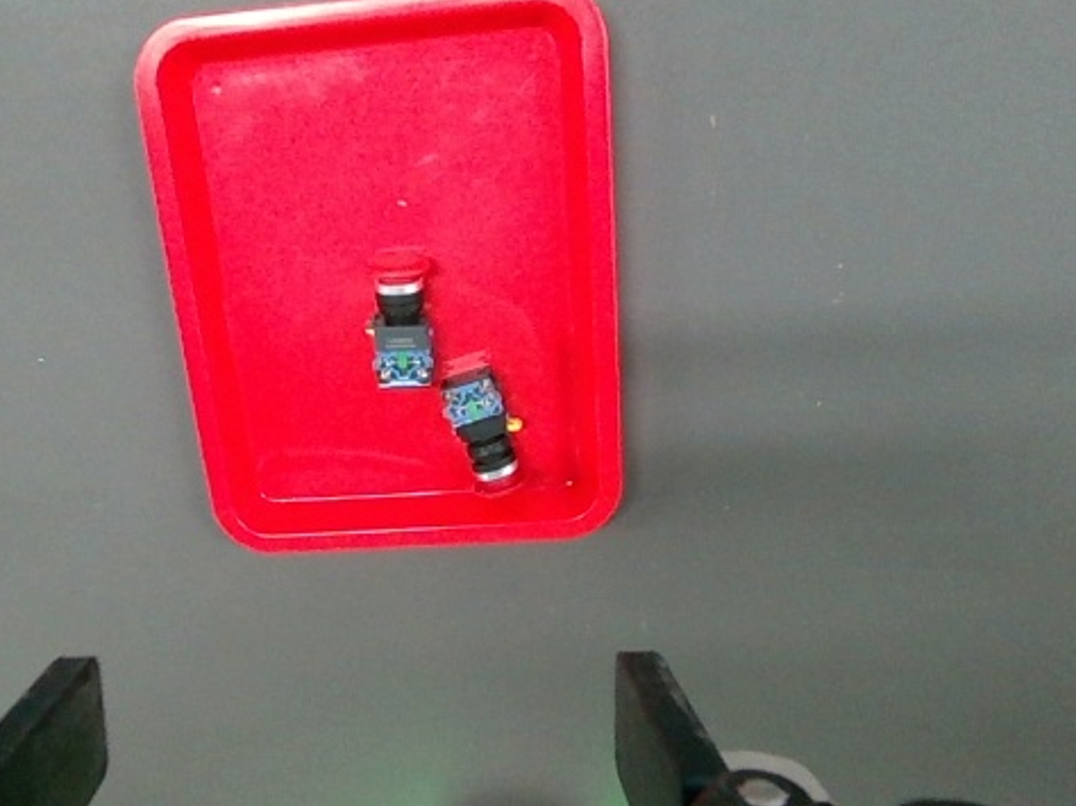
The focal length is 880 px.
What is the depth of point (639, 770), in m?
0.134
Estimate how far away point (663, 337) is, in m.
0.545
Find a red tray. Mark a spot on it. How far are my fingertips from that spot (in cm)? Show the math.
Where the fingertips would meet: at (362, 712), depth ≈ 16.4 cm
Red tray: at (323, 137), depth ≈ 52.6 cm
Ahead = object depth - fingertip depth = 52.6 - 16.4 = 36.2 cm
Right of the fingertips ≈ -4.6 cm
Down from the fingertips ≈ -20.7 cm
Straight-line distance = √(ahead² + right² + down²) = √(36.2² + (-4.6)² + (-20.7)²) = 42.0 cm
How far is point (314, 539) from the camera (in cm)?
58.2
